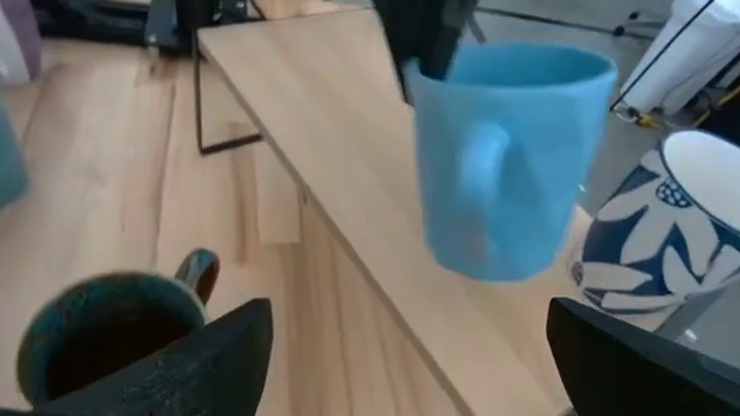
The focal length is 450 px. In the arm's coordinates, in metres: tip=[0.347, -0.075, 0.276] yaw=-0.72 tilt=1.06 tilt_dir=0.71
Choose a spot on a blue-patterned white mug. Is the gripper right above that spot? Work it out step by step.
Blue-patterned white mug: at (704, 215)
Going straight down, the gripper lands: below the picture
Error right in the picture ≈ 0.165 m
Error up in the picture ≈ 0.093 m
Picture right, in the arm's axes = (cos(yaw), sin(yaw)) = (cos(-0.72), sin(-0.72)) = (0.752, -0.659)
Picture up, in the arm's axes = (-sin(yaw), cos(yaw)) = (0.659, 0.752)
Move = error right × picture right + error up × picture up = 0.165 × (0.752, -0.659) + 0.093 × (0.659, 0.752) = (0.185, -0.039) m
Goal = tip + move = (0.347, -0.075) + (0.185, -0.039) = (0.532, -0.114) m
Distance to move = √(0.185² + (-0.039)²) = 0.189 m
Lined up (within 0.02 m)? 0.189 ≥ 0.02, so no
